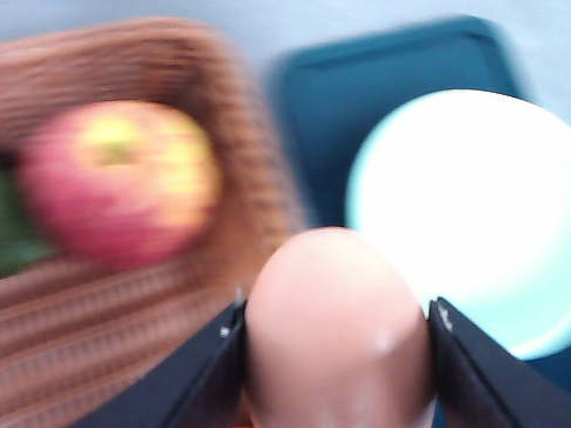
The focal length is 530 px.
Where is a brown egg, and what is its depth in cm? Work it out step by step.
Location: (340, 385)
Opposite edges: (248, 351), (430, 348)
Size in pixels = sqrt((430 - 248)**2 + (351 - 348)**2) = 182 px
Physical size ~ 3.9 cm
Distance = focal length * physical size / size in pixels = 530 * 3.9 / 182 = 11.4 cm
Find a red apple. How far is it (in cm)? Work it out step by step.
Location: (120, 176)
Opposite edges: (120, 101), (120, 267)
Size in pixels = 267 - 101 = 166 px
Physical size ~ 7.2 cm
Distance = focal length * physical size / size in pixels = 530 * 7.2 / 166 = 23.0 cm
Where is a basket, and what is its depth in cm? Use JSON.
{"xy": [54, 338], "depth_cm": 25.6}
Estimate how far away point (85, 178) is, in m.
0.211
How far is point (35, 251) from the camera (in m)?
0.239
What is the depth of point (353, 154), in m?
0.328
